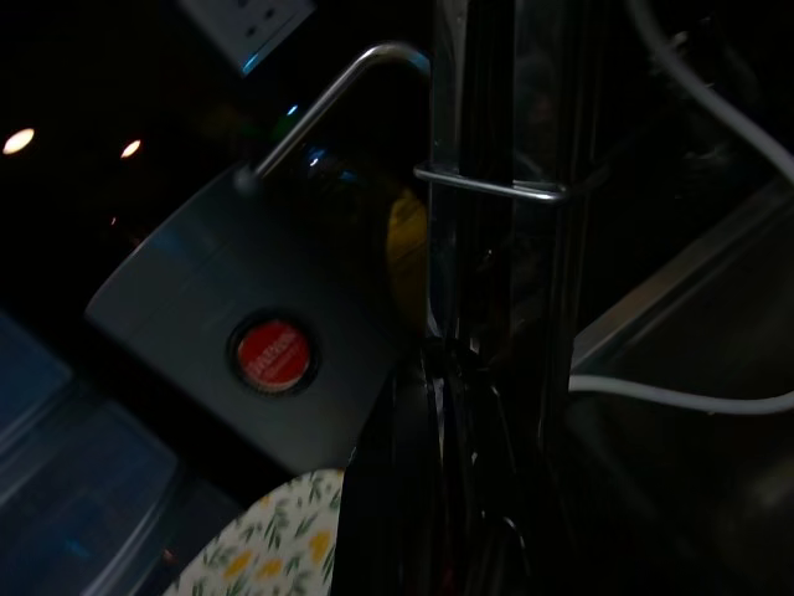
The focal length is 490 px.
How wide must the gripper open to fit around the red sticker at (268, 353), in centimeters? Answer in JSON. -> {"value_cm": 4.2}
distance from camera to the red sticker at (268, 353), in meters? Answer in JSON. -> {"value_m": 0.266}
